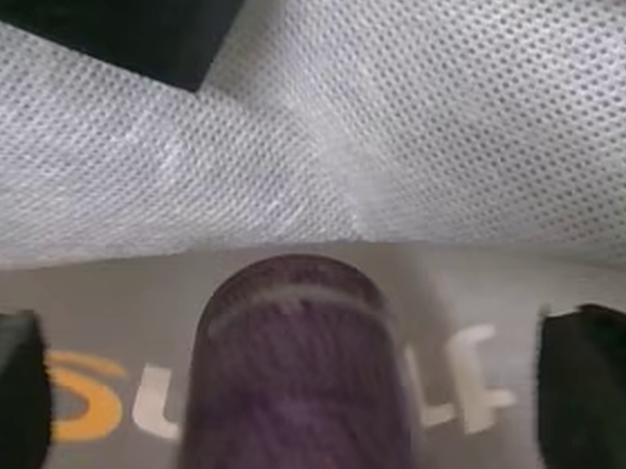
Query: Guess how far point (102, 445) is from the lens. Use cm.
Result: I'd say 25.2 cm.
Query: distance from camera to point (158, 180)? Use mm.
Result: About 132 mm from the camera.
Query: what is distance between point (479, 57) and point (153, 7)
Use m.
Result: 0.040 m
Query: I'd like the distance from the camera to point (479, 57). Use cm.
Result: Roughly 11.2 cm from the viewpoint.
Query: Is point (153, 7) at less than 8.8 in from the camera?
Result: yes
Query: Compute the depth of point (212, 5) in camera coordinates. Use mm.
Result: Estimated at 109 mm.
